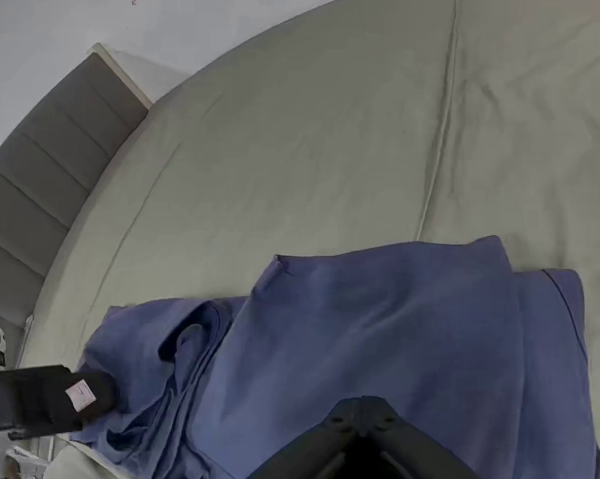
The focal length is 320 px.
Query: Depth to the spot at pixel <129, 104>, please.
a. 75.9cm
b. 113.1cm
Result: b
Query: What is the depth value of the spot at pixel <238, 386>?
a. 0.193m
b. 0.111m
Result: a
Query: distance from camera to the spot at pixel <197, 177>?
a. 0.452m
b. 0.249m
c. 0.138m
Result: a
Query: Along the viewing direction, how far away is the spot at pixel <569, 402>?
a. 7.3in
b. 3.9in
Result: b
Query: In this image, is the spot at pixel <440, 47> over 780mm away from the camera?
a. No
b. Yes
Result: a
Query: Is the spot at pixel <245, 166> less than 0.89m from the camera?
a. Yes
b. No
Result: a
